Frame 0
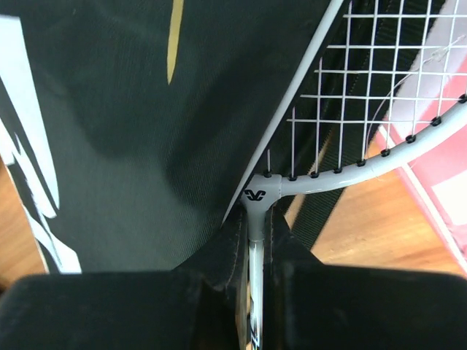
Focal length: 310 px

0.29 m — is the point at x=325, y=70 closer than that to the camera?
yes
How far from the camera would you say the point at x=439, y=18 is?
about 0.119 m
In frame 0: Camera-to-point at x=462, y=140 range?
about 0.138 m
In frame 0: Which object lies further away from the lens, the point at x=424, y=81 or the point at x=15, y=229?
the point at x=15, y=229
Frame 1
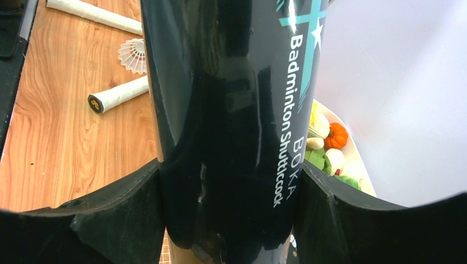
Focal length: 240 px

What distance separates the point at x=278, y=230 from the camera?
about 0.106 m
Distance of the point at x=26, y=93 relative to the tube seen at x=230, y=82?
about 0.360 m
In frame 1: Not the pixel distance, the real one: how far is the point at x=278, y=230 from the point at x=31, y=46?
about 0.432 m
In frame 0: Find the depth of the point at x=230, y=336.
about 0.063 m
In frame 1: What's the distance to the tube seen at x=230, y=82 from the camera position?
about 0.072 m
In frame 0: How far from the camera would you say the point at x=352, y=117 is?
about 0.142 m
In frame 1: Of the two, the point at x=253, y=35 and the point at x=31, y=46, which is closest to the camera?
the point at x=253, y=35
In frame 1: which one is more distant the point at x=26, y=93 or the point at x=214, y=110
the point at x=26, y=93
